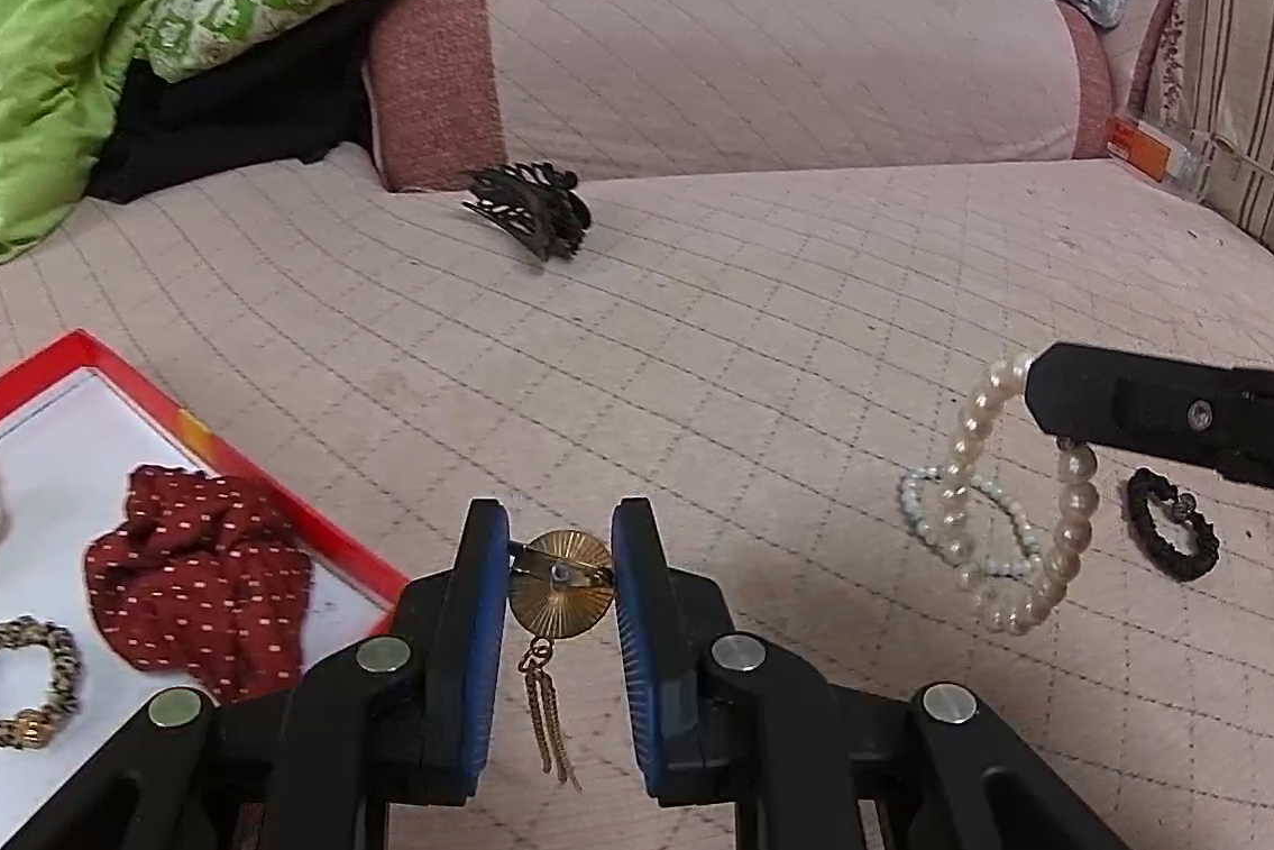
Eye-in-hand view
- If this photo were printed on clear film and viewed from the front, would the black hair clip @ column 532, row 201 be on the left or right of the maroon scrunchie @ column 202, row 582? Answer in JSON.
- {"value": "right"}
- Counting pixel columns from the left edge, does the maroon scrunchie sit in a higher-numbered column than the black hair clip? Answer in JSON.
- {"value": "no"}
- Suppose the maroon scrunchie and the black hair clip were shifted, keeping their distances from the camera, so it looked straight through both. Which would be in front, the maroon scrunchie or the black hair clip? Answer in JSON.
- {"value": "the maroon scrunchie"}
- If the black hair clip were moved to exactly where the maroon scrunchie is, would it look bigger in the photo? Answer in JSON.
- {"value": "yes"}
